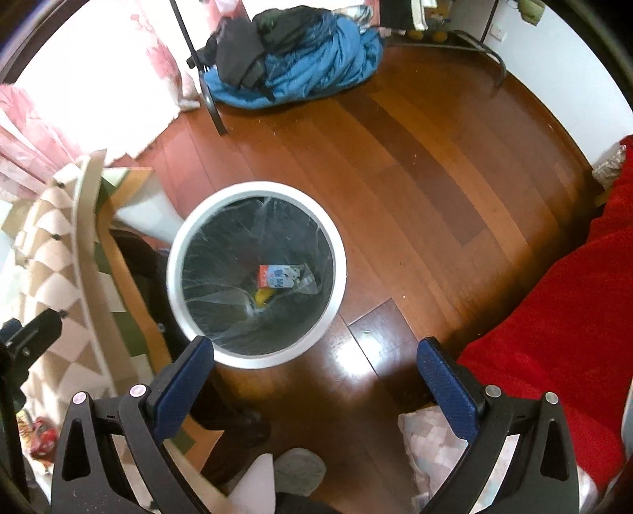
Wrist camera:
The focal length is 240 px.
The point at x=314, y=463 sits 17 inches from the camera.
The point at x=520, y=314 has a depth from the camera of 15 inches.
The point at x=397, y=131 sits 26 inches from the camera.
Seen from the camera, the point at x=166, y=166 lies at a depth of 27 inches.
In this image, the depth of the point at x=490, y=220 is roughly 22 inches.
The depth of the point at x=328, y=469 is 18 inches.
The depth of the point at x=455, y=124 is 25 inches.
